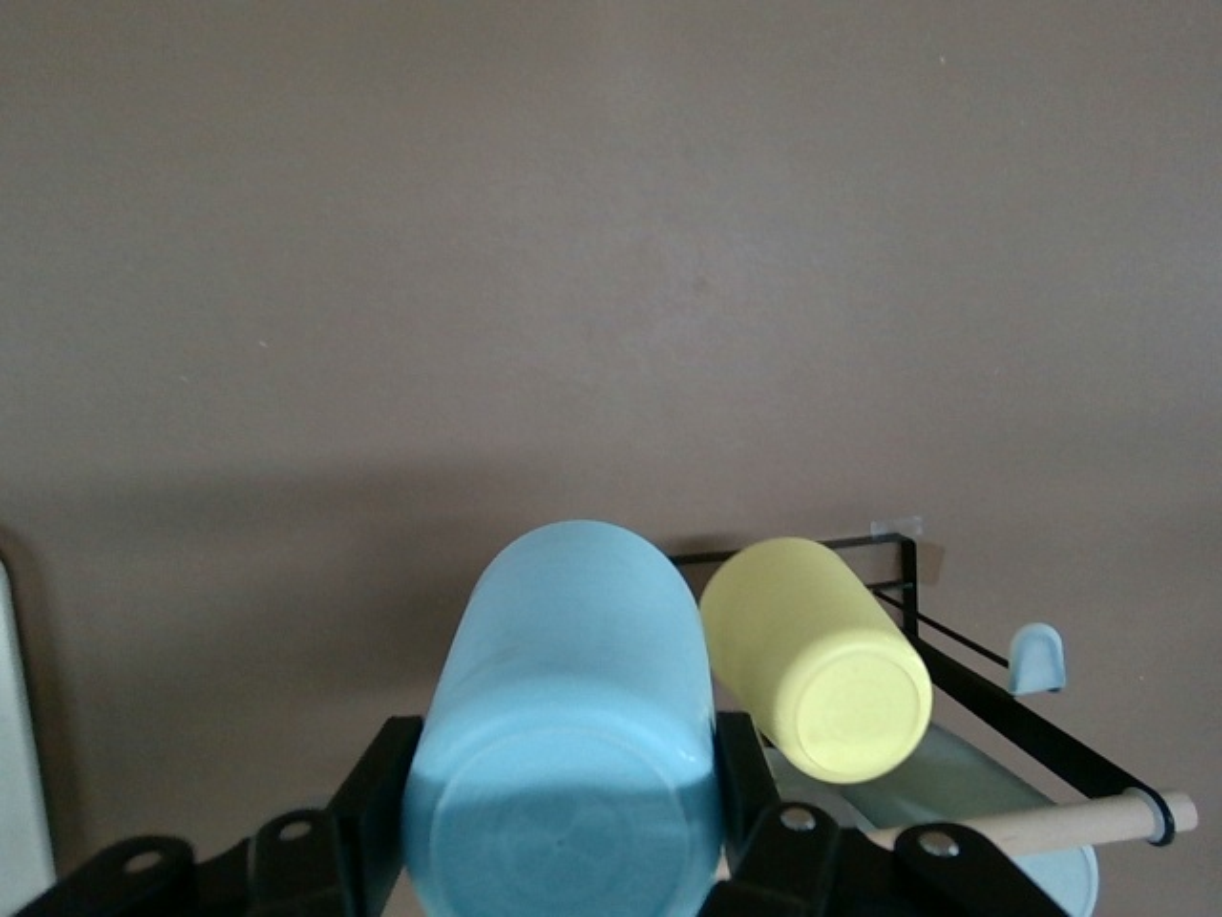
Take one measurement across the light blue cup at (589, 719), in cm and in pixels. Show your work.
Actual size ≈ 5.2 cm
Edge pixels: (428, 719), (711, 719)
Apparent size = 711 − 428 = 283 px
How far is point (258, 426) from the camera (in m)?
0.362
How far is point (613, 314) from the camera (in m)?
0.384
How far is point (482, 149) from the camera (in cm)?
36.4
